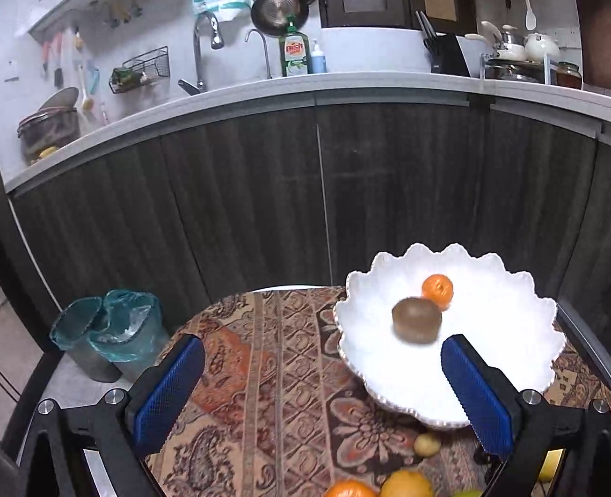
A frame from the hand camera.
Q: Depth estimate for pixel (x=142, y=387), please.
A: 7.0 cm
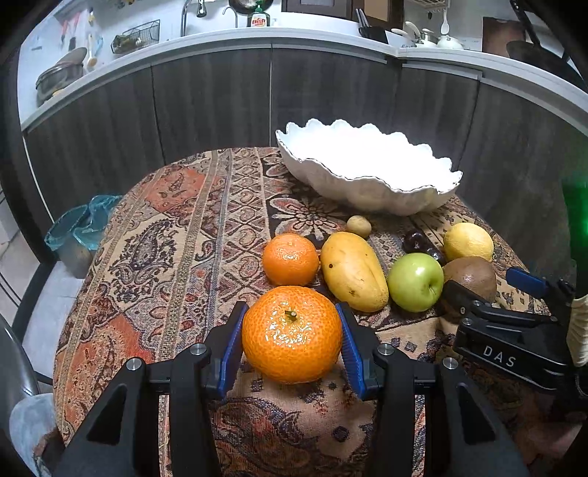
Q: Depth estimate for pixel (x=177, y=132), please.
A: 63.4 cm
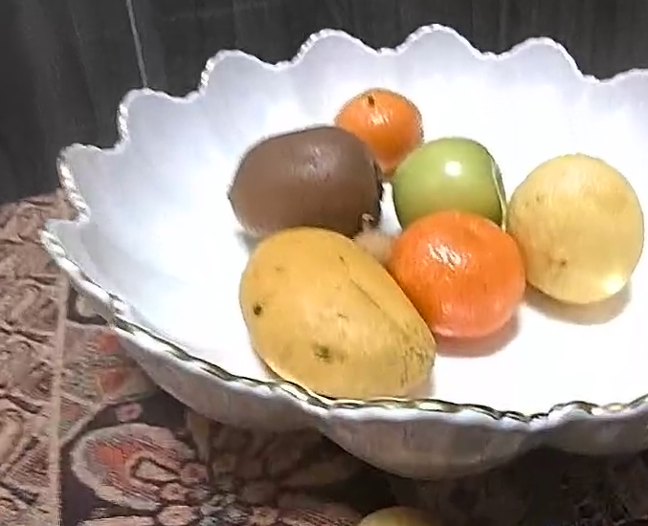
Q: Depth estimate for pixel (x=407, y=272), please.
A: 18.7 cm
